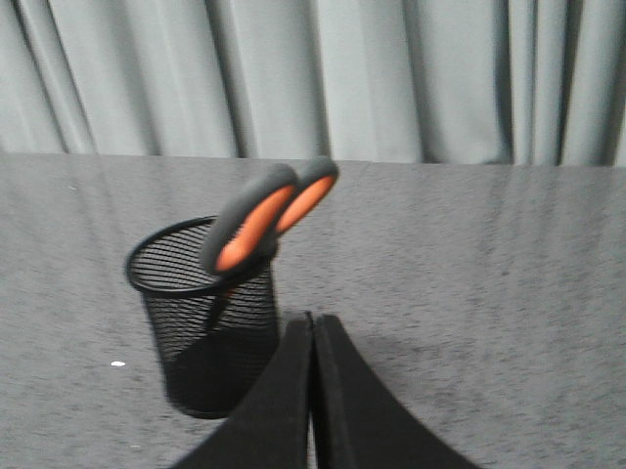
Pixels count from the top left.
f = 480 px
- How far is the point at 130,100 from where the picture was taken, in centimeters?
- 76.4 centimeters
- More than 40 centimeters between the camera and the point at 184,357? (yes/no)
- no
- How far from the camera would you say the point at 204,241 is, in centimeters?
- 21.7 centimeters
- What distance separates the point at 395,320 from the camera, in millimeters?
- 358 millimeters
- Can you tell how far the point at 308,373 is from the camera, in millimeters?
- 86 millimeters
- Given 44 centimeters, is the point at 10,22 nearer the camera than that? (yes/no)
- no
